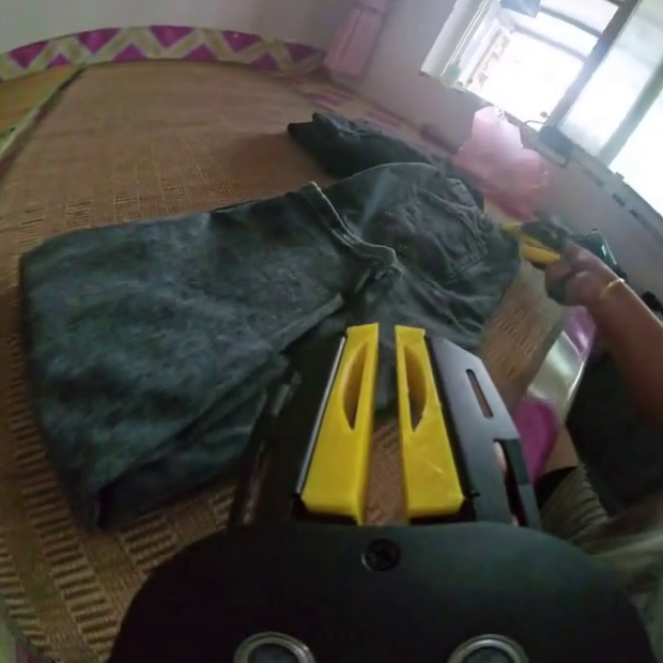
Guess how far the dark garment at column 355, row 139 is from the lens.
685 millimetres.

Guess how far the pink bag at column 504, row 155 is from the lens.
1070 millimetres.

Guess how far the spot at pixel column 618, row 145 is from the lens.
1032 millimetres.

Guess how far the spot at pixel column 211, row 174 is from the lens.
534 millimetres.

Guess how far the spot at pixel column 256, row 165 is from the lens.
610 millimetres.

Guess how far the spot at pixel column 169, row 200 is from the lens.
448 millimetres.

